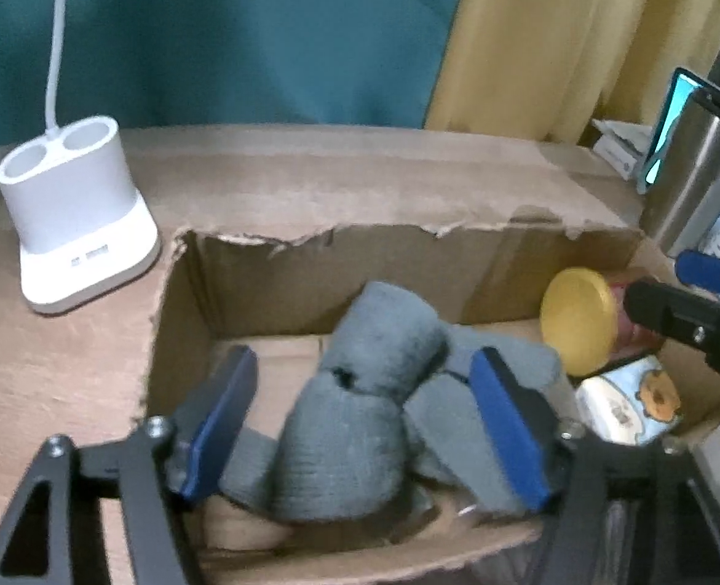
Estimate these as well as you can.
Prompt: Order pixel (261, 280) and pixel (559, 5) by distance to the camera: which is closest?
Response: pixel (261, 280)

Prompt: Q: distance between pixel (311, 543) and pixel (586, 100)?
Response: 534 mm

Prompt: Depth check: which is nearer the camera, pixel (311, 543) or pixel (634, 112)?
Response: pixel (311, 543)

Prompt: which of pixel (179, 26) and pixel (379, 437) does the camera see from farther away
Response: pixel (179, 26)

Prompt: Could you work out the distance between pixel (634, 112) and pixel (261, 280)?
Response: 559 mm

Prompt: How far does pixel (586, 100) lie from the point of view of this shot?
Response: 380 mm

